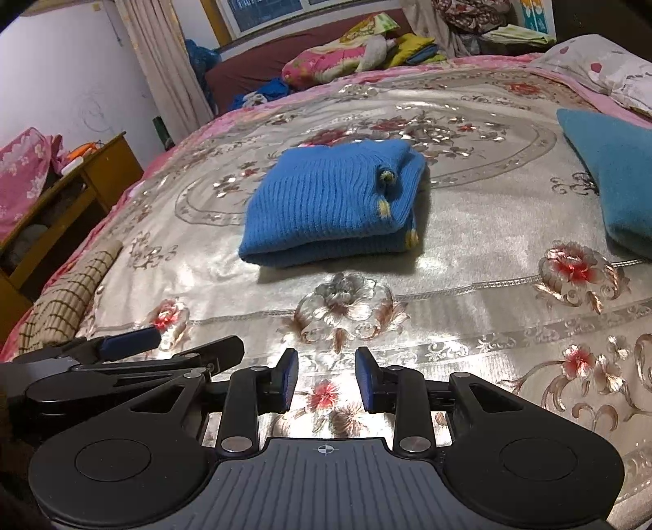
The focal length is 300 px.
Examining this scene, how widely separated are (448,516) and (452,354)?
165 mm

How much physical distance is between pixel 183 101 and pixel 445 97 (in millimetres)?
2111

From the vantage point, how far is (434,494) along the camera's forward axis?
1.66 inches

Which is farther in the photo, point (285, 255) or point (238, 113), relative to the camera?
point (238, 113)

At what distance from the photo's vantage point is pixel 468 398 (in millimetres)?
70

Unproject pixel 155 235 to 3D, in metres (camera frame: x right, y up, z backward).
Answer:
(-0.303, 0.082, -0.471)

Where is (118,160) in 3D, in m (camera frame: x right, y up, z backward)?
(-1.092, 0.633, -1.225)

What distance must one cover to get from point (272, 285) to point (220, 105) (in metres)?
2.361

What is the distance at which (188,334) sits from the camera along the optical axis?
0.913 feet

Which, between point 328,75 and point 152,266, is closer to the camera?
point 152,266

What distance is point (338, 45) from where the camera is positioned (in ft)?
4.839

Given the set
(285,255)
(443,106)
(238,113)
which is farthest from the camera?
(238,113)

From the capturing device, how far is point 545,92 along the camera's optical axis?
1.656ft

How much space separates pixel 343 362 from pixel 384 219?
0.367 feet

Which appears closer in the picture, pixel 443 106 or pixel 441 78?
pixel 443 106

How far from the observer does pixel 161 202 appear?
62.4 centimetres

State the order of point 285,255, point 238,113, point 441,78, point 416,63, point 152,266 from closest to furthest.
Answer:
1. point 285,255
2. point 152,266
3. point 441,78
4. point 238,113
5. point 416,63

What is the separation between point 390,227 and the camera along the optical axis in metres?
0.233

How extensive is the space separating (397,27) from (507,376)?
6.363 ft

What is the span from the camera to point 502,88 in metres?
0.563

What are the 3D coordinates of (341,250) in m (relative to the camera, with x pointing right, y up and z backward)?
(0.013, 0.028, -0.269)

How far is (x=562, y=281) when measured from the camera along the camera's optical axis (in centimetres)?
19.1

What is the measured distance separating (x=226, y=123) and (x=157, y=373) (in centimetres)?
126.6
